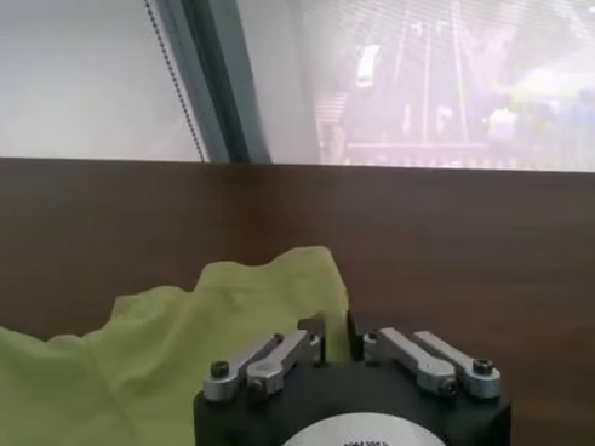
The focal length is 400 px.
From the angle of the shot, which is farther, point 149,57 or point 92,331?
point 149,57

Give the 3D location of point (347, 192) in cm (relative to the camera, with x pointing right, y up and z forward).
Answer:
(4.0, 2.4, 31.5)

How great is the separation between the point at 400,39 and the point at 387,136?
4.92 inches

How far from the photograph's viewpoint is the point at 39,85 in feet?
1.960

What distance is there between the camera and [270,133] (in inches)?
22.89

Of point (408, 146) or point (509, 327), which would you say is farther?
point (408, 146)

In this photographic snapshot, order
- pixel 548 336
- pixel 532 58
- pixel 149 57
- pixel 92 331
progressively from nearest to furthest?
pixel 548 336 → pixel 92 331 → pixel 532 58 → pixel 149 57

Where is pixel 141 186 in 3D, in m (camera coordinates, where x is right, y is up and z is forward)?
(-0.141, 0.033, 0.370)

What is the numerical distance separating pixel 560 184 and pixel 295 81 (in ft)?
1.150

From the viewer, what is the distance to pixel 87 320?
25.7 cm

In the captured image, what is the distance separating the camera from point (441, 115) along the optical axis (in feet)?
1.658

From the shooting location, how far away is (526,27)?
419mm

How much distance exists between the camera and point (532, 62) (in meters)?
0.438

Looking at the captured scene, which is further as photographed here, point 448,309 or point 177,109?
point 177,109

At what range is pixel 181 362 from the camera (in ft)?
0.801

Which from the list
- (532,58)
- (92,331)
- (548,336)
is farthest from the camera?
(532,58)

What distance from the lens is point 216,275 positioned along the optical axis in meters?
0.272

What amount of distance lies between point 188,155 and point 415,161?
1.117ft

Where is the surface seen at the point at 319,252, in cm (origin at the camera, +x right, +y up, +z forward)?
(1.5, -1.9, 25.9)

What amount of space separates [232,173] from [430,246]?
0.618 feet

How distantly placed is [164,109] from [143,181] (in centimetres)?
24.8

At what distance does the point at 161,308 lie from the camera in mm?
262

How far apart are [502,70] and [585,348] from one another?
37.0cm
